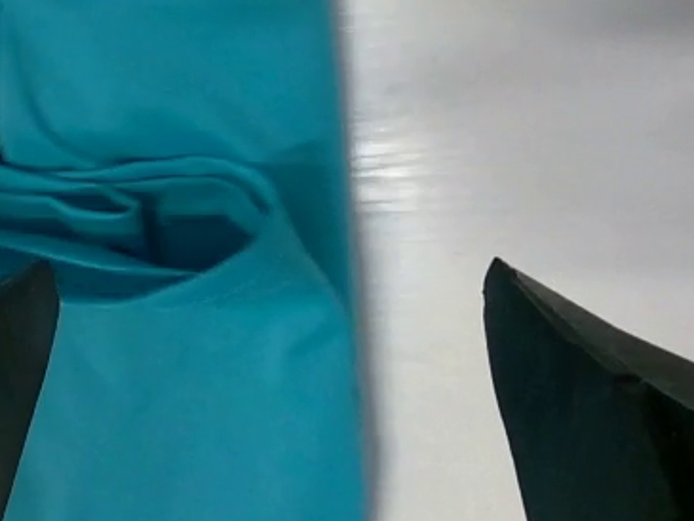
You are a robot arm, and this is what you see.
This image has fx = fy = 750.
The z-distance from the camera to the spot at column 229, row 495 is 29.9 centimetres.
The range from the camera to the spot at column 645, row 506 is 8.6 centimetres.
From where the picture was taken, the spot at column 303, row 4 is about 20.0 centimetres away.
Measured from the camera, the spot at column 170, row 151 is 22.7 centimetres away.
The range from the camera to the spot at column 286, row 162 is 22.3 centimetres.
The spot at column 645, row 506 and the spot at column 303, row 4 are 15.6 centimetres apart.
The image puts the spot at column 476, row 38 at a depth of 20.0 centimetres.
